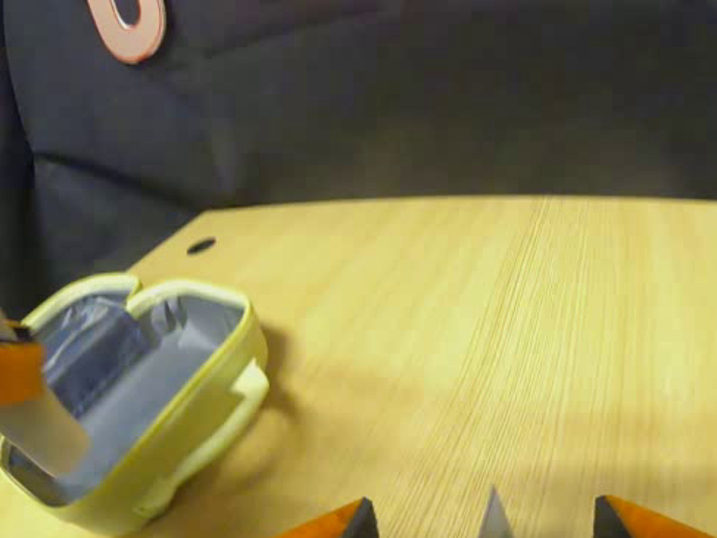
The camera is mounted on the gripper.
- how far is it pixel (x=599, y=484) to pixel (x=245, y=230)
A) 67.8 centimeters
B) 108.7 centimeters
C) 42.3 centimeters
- A
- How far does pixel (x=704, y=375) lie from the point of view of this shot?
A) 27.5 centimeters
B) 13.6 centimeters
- A
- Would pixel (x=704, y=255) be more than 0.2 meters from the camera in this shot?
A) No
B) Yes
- B
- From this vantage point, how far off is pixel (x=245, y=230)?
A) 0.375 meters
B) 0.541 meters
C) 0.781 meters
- C
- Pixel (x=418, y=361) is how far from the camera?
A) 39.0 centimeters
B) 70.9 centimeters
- A
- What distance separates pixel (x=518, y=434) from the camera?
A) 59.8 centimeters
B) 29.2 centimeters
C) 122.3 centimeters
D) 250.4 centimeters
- B
